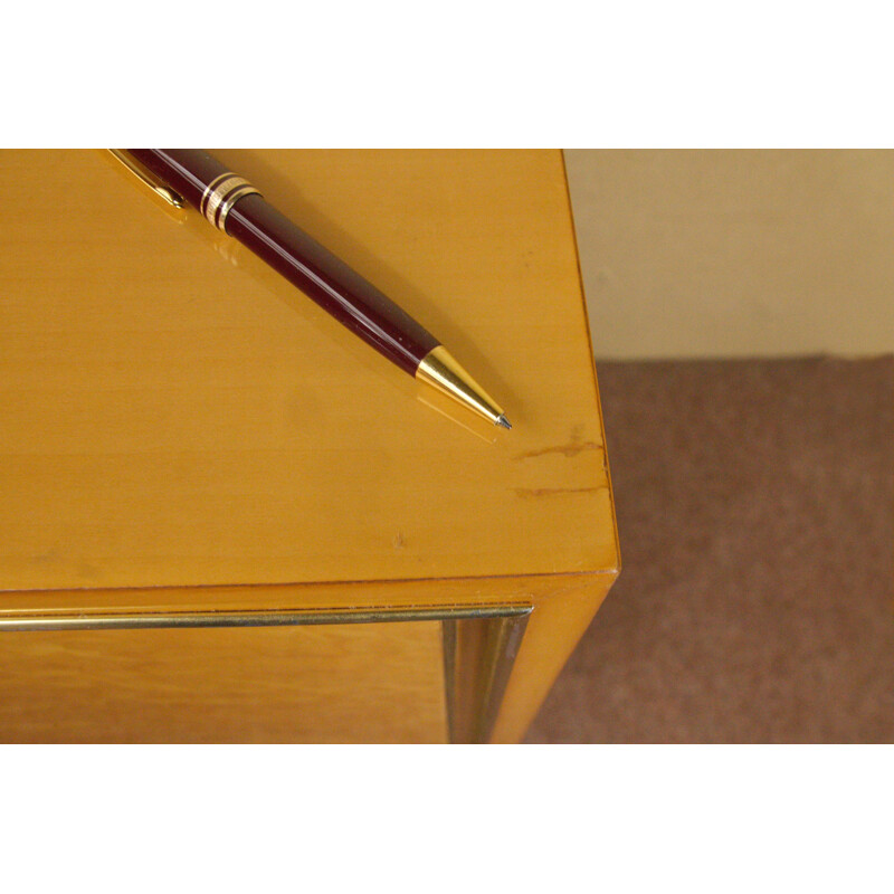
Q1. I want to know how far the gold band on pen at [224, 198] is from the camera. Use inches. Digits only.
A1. 11.4

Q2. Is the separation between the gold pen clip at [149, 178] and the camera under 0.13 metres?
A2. no

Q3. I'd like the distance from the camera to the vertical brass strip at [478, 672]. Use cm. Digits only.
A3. 31.8

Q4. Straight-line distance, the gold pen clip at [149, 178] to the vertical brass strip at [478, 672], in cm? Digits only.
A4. 14.6

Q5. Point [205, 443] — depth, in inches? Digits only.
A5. 10.7

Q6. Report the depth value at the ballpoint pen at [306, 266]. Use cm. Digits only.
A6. 28.3

